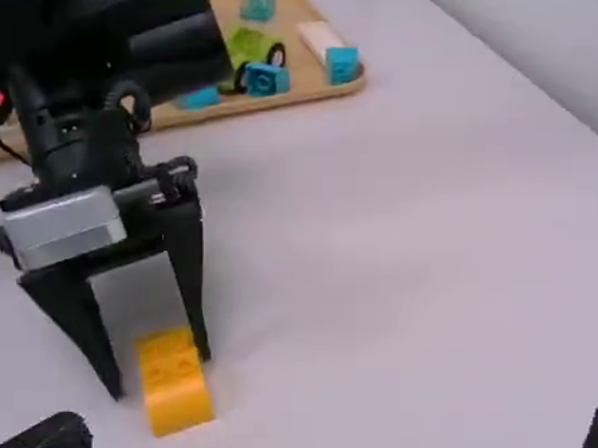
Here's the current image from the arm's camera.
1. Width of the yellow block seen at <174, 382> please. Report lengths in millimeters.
About 31 millimeters.
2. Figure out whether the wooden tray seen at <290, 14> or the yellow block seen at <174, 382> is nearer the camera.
The yellow block.
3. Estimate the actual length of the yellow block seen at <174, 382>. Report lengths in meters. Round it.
About 0.05 meters.
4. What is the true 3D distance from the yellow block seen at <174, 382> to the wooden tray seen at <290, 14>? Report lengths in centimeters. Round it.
About 50 centimeters.
